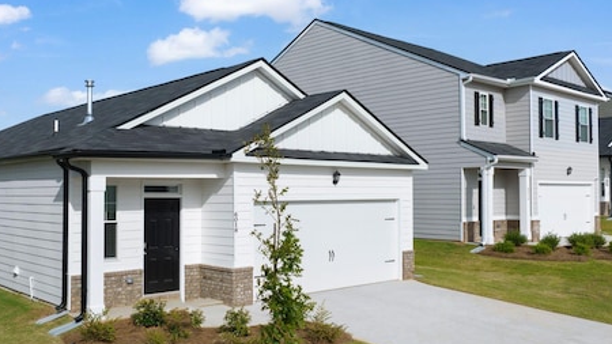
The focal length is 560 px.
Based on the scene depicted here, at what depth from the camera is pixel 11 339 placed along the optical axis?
9.84 metres

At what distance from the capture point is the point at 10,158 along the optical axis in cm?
1253

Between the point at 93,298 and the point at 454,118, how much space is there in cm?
1592

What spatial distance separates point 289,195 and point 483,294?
5.78m

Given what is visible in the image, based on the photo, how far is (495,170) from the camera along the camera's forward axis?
2350cm

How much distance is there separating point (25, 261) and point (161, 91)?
19.0ft

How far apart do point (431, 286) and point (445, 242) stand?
6.89m

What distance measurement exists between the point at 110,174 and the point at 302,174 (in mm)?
4634

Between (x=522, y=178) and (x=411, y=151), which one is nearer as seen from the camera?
(x=411, y=151)

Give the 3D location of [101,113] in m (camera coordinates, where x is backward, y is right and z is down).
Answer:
(-15.93, -5.90, -1.68)

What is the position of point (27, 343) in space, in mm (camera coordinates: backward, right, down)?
(-9516, -4840, 2981)

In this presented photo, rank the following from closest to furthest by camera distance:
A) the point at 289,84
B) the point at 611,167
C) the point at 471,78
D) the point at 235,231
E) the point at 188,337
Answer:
1. the point at 188,337
2. the point at 235,231
3. the point at 289,84
4. the point at 471,78
5. the point at 611,167

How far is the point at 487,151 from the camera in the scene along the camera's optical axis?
20.9 m

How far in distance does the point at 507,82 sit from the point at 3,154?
18905 mm

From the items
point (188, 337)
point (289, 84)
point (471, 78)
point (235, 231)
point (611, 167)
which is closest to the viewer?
point (188, 337)

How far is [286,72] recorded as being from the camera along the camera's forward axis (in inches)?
1102

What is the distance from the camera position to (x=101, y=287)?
1048 cm

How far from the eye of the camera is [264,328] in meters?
6.33

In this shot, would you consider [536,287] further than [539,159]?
No

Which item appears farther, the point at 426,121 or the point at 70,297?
the point at 426,121

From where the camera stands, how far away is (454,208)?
21.8 metres

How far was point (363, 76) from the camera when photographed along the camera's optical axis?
2478cm

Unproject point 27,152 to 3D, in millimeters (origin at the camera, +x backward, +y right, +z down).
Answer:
(-12356, -6246, -429)
